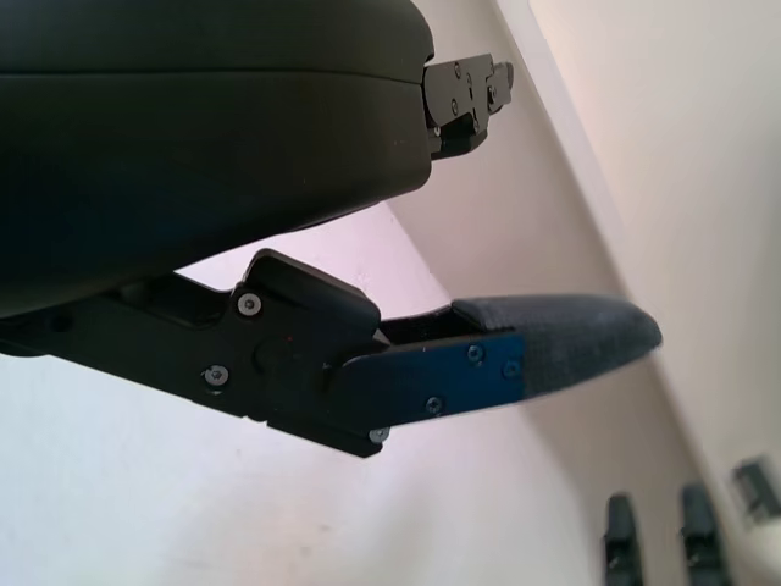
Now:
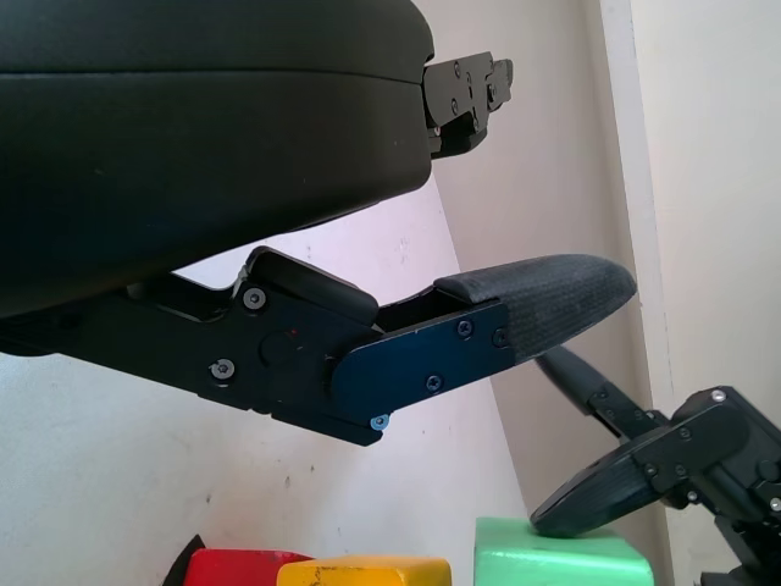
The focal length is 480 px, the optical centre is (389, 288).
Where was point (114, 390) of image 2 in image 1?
[125, 537]
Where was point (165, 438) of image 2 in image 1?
[183, 556]
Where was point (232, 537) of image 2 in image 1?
out of view
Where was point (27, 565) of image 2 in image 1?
out of view
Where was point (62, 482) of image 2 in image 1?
out of view
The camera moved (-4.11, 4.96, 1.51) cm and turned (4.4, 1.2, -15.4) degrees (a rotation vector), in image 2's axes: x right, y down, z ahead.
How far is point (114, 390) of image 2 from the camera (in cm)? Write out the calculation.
Same point in image 1: (125, 537)
Lens distortion: small
Without the rotation = (125, 537) rotated by (-4.4, -1.2, 15.4) degrees = (36, 503)
Disparity in y = 503 - 390 = 113 px
Pixels from centre = 503 - 288 = 215 px
Depth = (focal length * move down - pixels from centre * move ahead) / disparity = (480 * 4.96 - 215 * 1.51) / 113 = (2380.8 - 324.65) / 113 = 2056.15 / 113 = 18.2 cm
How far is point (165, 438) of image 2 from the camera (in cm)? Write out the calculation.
Same point in image 1: (183, 556)
Lens distortion: small
Without the rotation = (183, 556) rotated by (-4.4, -1.2, 15.4) degrees = (89, 539)
Disparity in y = 539 - 438 = 101 px
Pixels from centre = 539 - 288 = 251 px
Depth = (focal length * move down - pixels from centre * move ahead) / disparity = (480 * 4.96 - 251 * 1.51) / 101 = (2380.8 - 379.01) / 101 = 2001.79 / 101 = 19.8 cm
